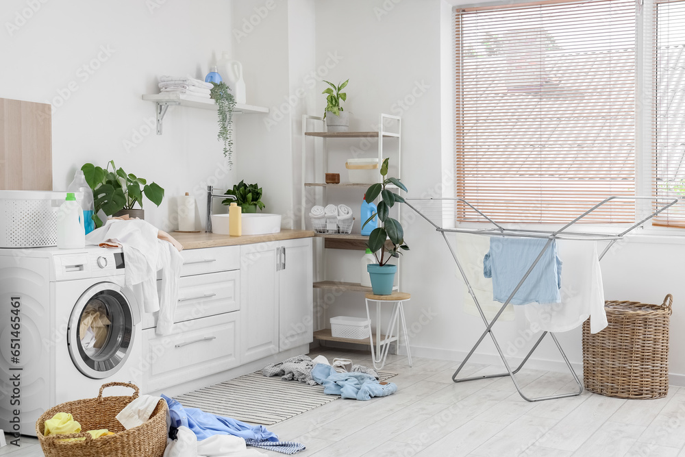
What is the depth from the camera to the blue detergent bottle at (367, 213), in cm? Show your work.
Opposite edges: (365, 199), (365, 235)
Actual size across the view ≈ 22.7 cm
Size in the image = 235 - 199 = 36 px
Focal length ≈ 680 px
Depth = focal length × actual size / size in the image = 680 × 22.7 / 36 = 428.8 cm
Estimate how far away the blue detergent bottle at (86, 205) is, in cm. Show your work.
Opposite edges: (73, 178), (94, 228)
Actual size across the view ≈ 26.8 cm
Size in the image = √((94 - 73)² + (228 - 178)²) = 54 px
Depth = focal length × actual size / size in the image = 680 × 26.8 / 54 = 337.5 cm
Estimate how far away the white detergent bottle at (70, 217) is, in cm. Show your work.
Opposite edges: (70, 192), (70, 248)
Actual size across the view ≈ 23.9 cm
Size in the image = 248 - 192 = 56 px
Depth = focal length × actual size / size in the image = 680 × 23.9 / 56 = 290.2 cm
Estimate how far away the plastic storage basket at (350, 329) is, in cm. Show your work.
Opposite edges: (330, 325), (369, 329)
Actual size across the view ≈ 25.3 cm
Size in the image = √((369 - 330)² + (329 - 325)²) = 39 px
Depth = focal length × actual size / size in the image = 680 × 25.3 / 39 = 441.1 cm
